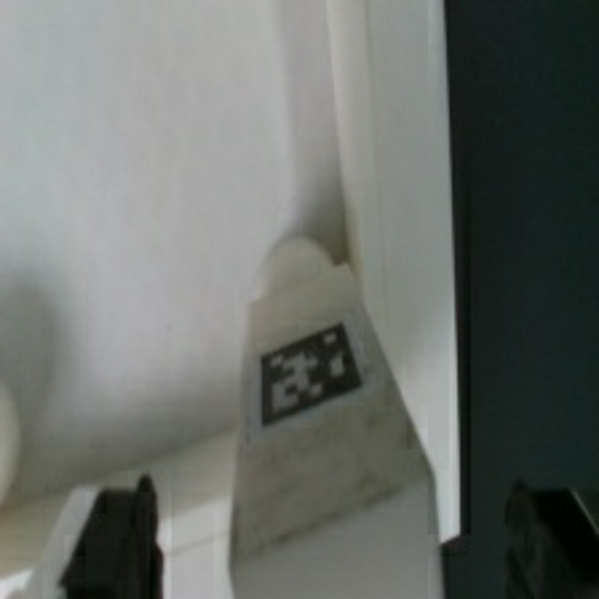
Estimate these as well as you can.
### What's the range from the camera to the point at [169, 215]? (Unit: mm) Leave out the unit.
139

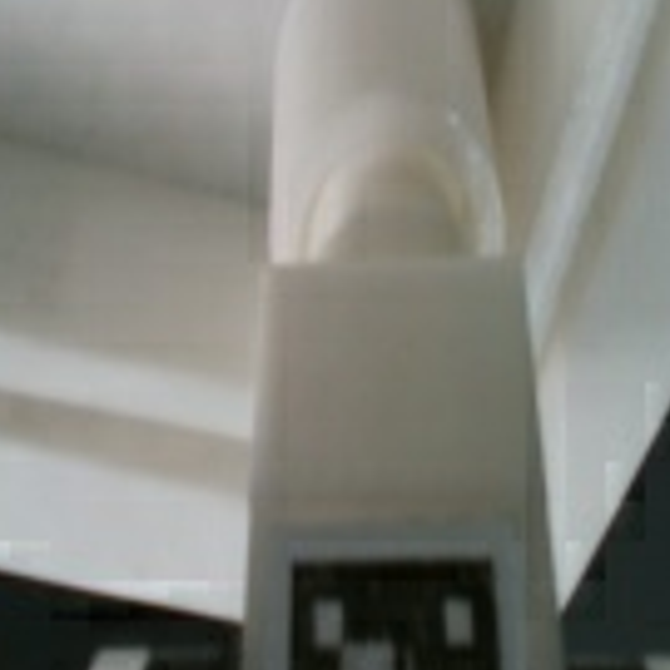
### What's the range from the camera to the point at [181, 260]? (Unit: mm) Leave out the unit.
132

